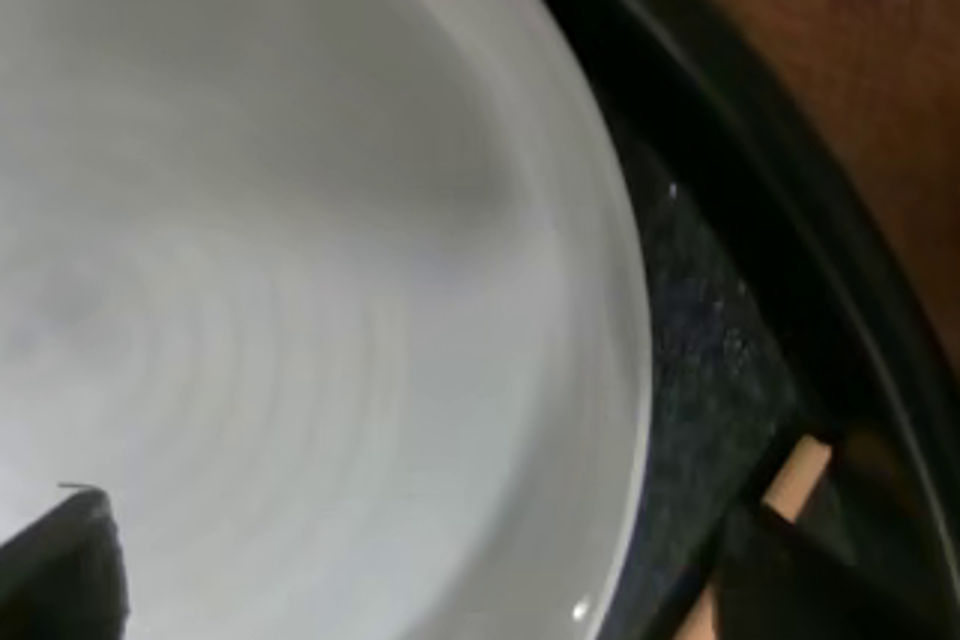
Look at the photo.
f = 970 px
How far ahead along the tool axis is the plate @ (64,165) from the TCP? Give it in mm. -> Looks like 77 mm.
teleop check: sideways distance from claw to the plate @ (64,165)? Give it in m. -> That's 0.057 m to the left.
